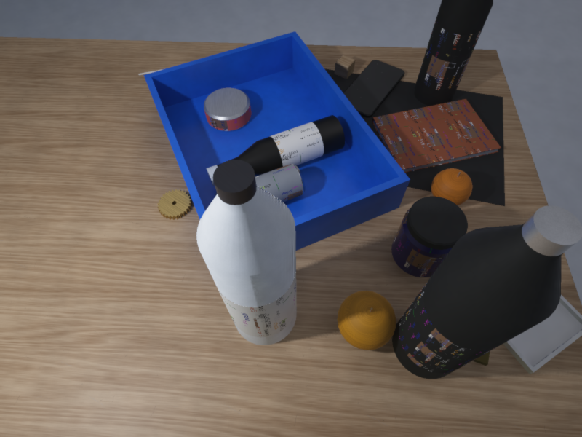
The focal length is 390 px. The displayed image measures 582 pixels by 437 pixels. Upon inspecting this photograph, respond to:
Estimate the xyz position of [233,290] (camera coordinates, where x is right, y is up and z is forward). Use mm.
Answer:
(-53, -66, 358)

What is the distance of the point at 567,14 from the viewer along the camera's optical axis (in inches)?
78.84

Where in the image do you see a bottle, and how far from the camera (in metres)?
[486,293], 0.296 metres

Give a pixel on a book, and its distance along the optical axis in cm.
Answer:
(435,135), 69.7 cm

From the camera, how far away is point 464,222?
500 millimetres

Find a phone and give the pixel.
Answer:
(373,87)

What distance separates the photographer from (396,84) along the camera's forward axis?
77.7 centimetres

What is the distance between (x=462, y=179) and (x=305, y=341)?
337 millimetres

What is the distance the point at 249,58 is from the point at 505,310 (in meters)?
0.64

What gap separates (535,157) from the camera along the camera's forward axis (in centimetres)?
151.2

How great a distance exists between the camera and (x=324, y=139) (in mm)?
642

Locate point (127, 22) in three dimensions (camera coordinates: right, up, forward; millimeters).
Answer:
(-849, 1015, 2025)

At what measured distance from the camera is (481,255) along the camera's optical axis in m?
0.30

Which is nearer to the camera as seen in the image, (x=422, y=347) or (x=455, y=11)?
(x=422, y=347)

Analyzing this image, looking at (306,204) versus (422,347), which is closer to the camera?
(422,347)

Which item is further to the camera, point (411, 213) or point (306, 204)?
point (306, 204)

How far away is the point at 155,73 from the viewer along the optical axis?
0.70 meters

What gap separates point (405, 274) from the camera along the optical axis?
1.877ft

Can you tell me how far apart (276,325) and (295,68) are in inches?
21.90

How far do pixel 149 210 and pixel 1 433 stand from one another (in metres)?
0.34
